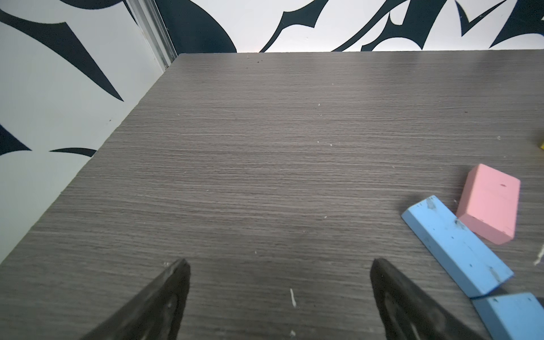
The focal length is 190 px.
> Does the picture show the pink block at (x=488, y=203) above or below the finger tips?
above
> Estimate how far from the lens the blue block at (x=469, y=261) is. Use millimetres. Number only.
129
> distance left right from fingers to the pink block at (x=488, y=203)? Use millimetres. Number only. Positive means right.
+170
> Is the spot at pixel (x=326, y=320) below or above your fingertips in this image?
below
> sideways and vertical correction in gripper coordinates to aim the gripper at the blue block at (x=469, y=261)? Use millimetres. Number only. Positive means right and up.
[+131, -26]
